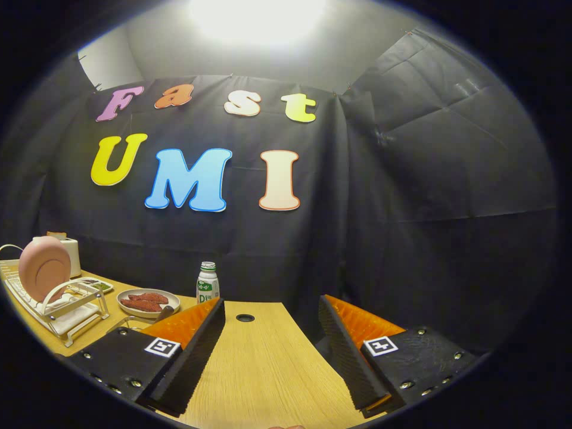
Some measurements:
camera depth of the green cap at pixel (208, 266)	0.432m
Euclidean distance pixel (429, 260) to the green cap at pixel (208, 266)	0.599m
more distant: pixel (429, 260) or the wooden table at pixel (261, 364)	pixel (429, 260)
3D dist the wooden table at pixel (261, 364) to pixel (299, 124)	1.067m
pixel (382, 323) distance to camera	0.089m
camera depth of pixel (283, 195)	0.796m
